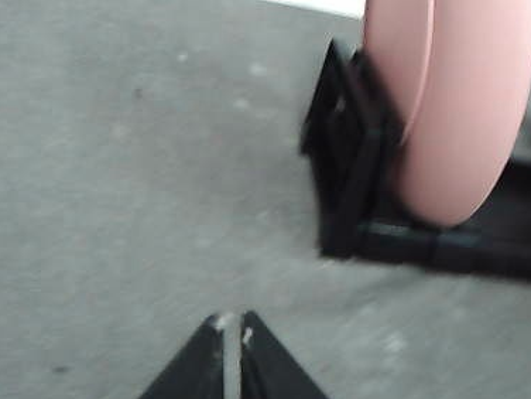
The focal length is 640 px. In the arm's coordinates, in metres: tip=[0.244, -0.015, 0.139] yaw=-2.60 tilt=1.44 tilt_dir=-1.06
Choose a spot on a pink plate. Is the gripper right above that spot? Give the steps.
Pink plate: at (455, 38)
Going straight down, the gripper lands: below the image
Offset right in the image ≈ 0.087 m
Offset up in the image ≈ 0.167 m
Image right, in the arm's axes = (cos(yaw), sin(yaw)) = (cos(-2.60), sin(-2.60)) = (-0.857, -0.516)
Image up, in the arm's axes = (-sin(yaw), cos(yaw)) = (0.516, -0.857)
Move = offset right * image right + offset up * image up = 0.087 * (-0.857, -0.516) + 0.167 * (0.516, -0.857) = (0.012, -0.188) m
Goal = tip + move = (0.244, -0.015) + (0.012, -0.188) = (0.256, -0.203) m
Length of the move = sqrt(0.012^2 + (-0.188)^2) = 0.188 m
Lined up (within 0.02 m)? 0.188 >= 0.02, so no
